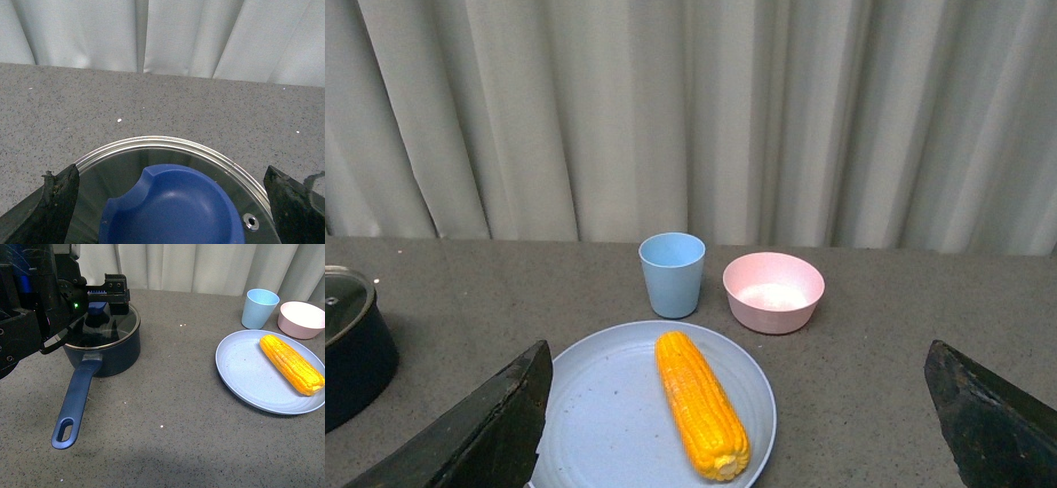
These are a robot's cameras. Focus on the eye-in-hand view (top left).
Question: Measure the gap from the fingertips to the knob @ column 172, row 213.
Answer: Roughly 1.8 cm.

